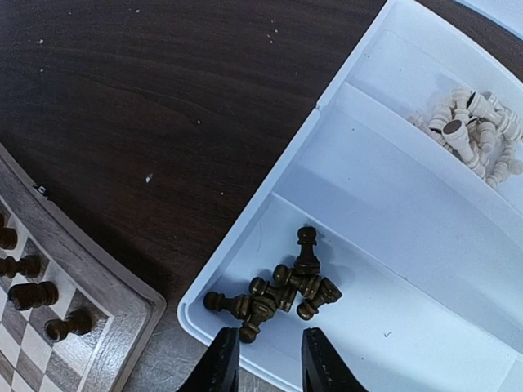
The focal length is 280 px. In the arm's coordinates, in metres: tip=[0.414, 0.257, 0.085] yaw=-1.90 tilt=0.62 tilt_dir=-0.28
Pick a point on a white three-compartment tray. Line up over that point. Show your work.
White three-compartment tray: at (420, 247)
Spot straight below the gripper: (273, 311)
Offset right in the image ≈ 0.099 m
Offset up in the image ≈ 0.031 m
Image right, in the arm's axes = (cos(yaw), sin(yaw)) = (cos(-1.90), sin(-1.90)) = (-0.323, -0.946)
Image up, in the arm's axes = (-sin(yaw), cos(yaw)) = (0.946, -0.323)
Move = offset right × image right + offset up × image up = 0.099 × (-0.323, -0.946) + 0.031 × (0.946, -0.323) = (-0.003, -0.104) m
New position = tip + move = (0.414, 0.257) + (-0.003, -0.104) = (0.411, 0.153) m
Length of the move = √((-0.003)² + (-0.104)²) = 0.104 m
Lined up before the move (within 0.02 m)? 0.104 ≥ 0.02, so no
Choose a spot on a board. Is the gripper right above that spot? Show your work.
Board: at (93, 361)
Spot straight below the gripper: (273, 311)
Offset right in the image ≈ -0.119 m
Offset up in the image ≈ -0.045 m
Image right, in the arm's axes = (cos(yaw), sin(yaw)) = (cos(-1.90), sin(-1.90)) = (-0.323, -0.946)
Image up, in the arm's axes = (-sin(yaw), cos(yaw)) = (0.946, -0.323)
Move = offset right × image right + offset up × image up = -0.119 × (-0.323, -0.946) + (-0.045) × (0.946, -0.323) = (-0.004, 0.127) m
New position = tip + move = (0.414, 0.257) + (-0.004, 0.127) = (0.410, 0.384) m
Length of the move = √((-0.004)² + 0.127²) = 0.127 m
Lined up (within 0.02 m)? 0.127 ≥ 0.02, so no
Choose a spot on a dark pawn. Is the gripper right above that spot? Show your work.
Dark pawn: at (329, 294)
Spot straight below the gripper: (273, 311)
Offset right in the image ≈ 0.032 m
Offset up in the image ≈ 0.008 m
Image right, in the arm's axes = (cos(yaw), sin(yaw)) = (cos(-1.90), sin(-1.90)) = (-0.323, -0.946)
Image up, in the arm's axes = (-sin(yaw), cos(yaw)) = (0.946, -0.323)
Move = offset right × image right + offset up × image up = 0.032 × (-0.323, -0.946) + 0.008 × (0.946, -0.323) = (-0.003, -0.033) m
New position = tip + move = (0.414, 0.257) + (-0.003, -0.033) = (0.411, 0.224) m
Length of the move = √((-0.003)² + (-0.033)²) = 0.033 m
Lined up (within 0.02 m)? 0.033 ≥ 0.02, so no
